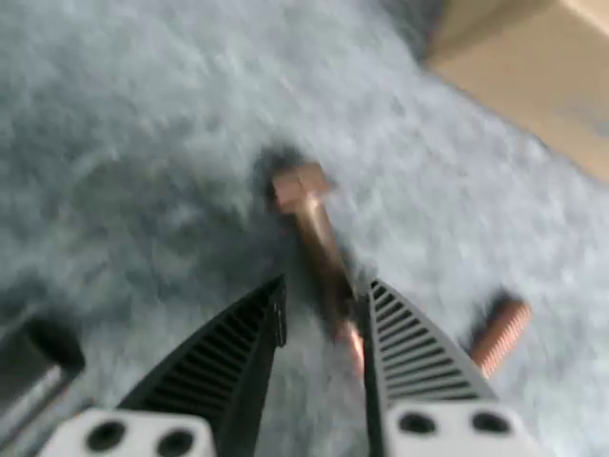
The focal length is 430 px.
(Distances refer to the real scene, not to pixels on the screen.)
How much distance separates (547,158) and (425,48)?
0.058m

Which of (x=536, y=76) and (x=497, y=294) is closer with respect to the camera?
(x=536, y=76)

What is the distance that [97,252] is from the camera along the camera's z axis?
0.368 ft

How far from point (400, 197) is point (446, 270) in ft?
0.095

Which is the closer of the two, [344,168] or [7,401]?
[7,401]

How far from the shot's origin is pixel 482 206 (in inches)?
5.60

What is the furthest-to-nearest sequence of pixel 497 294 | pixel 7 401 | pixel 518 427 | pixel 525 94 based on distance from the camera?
pixel 497 294
pixel 525 94
pixel 7 401
pixel 518 427

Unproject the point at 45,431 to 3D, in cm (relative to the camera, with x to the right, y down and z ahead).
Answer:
(-6.7, 5.3, 11.1)

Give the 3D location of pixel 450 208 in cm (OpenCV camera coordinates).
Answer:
(4.7, -0.6, 13.9)

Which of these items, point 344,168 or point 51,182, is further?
point 344,168

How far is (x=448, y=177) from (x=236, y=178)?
0.068m

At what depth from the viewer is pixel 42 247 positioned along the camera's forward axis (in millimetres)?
109

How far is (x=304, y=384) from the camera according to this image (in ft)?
0.419

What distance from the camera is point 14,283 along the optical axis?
0.107m

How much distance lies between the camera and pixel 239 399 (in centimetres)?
8.9

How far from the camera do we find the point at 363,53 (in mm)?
130

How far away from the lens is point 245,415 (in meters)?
0.093

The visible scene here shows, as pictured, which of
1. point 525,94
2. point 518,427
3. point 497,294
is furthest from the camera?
point 497,294

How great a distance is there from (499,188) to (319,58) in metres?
0.073

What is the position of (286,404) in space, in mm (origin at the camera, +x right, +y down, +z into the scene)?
(-5, 52, 127)

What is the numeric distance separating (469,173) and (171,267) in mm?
97

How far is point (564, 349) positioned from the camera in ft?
0.498
